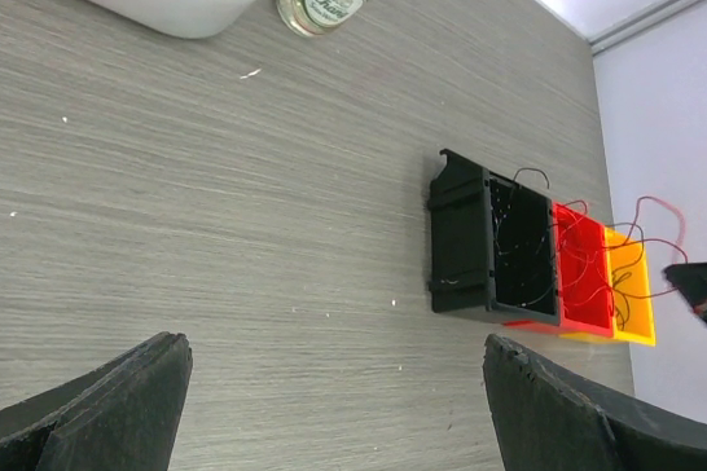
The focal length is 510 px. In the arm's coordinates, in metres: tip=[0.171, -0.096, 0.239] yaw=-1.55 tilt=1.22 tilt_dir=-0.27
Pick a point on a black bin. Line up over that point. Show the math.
Black bin: pixel (477, 223)
Where the gripper would land: (119, 380)
Gap right in the picture ≈ 0.290 m
Gap up in the picture ≈ 0.152 m
Picture right, in the arm's axes = (cos(yaw), sin(yaw)) = (cos(-1.55), sin(-1.55)) = (0.021, -1.000)
Picture up, in the arm's axes = (-sin(yaw), cos(yaw)) = (1.000, 0.021)
Move = gap right · picture right + gap up · picture up = 0.290 · (0.021, -1.000) + 0.152 · (1.000, 0.021) = (0.158, -0.287) m
Target = tip + move = (0.171, -0.096) + (0.158, -0.287) = (0.329, -0.383) m
Length of the move = √(0.158² + (-0.287)²) = 0.328 m
Lined up already (within 0.02 m)? 0.328 ≥ 0.02, so no
